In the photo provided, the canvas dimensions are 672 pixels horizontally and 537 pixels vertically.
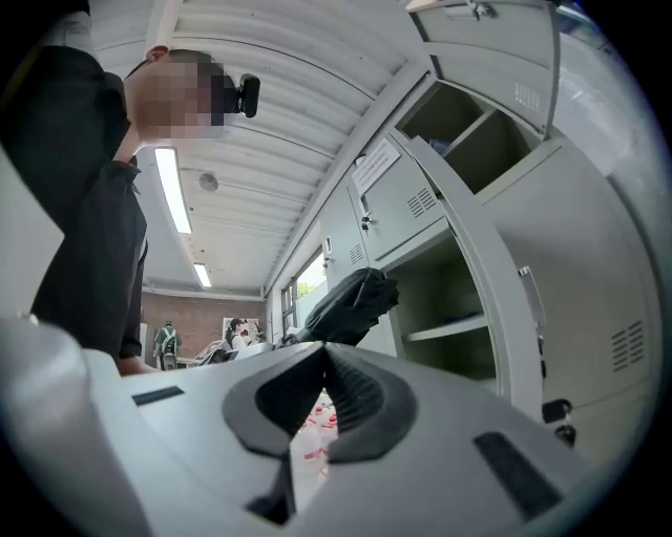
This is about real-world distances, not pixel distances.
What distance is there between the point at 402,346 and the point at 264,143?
6.502 feet

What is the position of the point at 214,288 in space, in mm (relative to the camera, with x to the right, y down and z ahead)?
(-3626, 656, 4180)

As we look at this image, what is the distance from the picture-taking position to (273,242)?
290.2cm

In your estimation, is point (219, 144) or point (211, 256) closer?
point (219, 144)

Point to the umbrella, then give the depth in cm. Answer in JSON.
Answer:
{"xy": [352, 303], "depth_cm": 20.4}

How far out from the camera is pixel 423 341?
45.9 cm

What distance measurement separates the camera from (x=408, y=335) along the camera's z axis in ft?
1.391

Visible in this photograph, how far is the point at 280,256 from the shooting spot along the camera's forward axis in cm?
328.9

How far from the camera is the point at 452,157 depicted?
35.6 centimetres

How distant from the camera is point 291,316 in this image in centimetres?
367.8

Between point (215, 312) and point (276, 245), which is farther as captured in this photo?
point (215, 312)

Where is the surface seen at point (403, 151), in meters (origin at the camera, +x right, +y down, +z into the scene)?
(0.233, -0.385, 0.429)

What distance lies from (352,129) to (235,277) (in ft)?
13.903

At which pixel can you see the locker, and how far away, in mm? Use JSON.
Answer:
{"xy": [462, 305], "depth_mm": 538}

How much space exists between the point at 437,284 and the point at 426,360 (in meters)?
0.342

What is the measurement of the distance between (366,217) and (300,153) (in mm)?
1533

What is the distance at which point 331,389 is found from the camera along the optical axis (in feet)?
0.310

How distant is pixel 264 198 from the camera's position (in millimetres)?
1969

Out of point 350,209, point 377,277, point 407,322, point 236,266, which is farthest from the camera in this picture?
point 236,266
